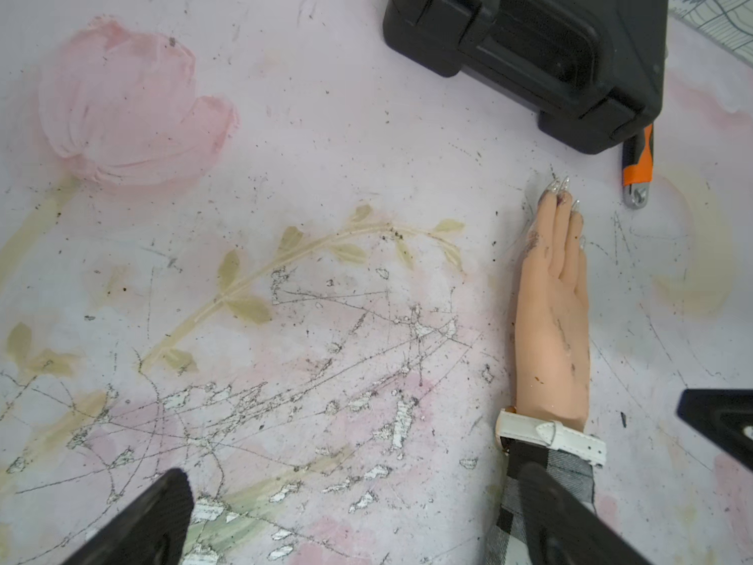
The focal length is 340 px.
Suppose you drive the end effector forward by 540 millimetres. Would you still come up short of the black case at [571, 53]? Return a boolean.
False
Please say whether the white-strapped watch at [551, 434] lies to the right of the robot's hand. Return a boolean.
True
Tell me the along-axis distance from the gripper's tips to the white-strapped watch at [551, 434].
95 millimetres
